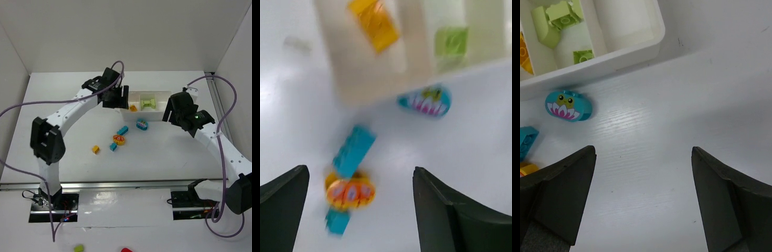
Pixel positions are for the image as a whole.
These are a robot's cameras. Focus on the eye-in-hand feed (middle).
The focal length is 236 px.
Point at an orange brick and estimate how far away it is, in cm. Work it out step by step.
Position in the image: (374, 24)
Edges: (361, 29), (388, 12)
Size in the image = sqrt((388 - 361)**2 + (29 - 12)**2) = 32 px
Actual size ~ 3.2 cm
Distance = focal length * actual size / size in the image = 236 * 3.2 / 32 = 23.6 cm
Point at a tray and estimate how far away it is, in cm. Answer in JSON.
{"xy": [366, 77], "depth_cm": 28.4}
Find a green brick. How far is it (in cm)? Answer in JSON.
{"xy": [451, 43], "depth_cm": 27.6}
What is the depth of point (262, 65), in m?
0.25
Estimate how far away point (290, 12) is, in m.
0.25
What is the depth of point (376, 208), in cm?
34.3
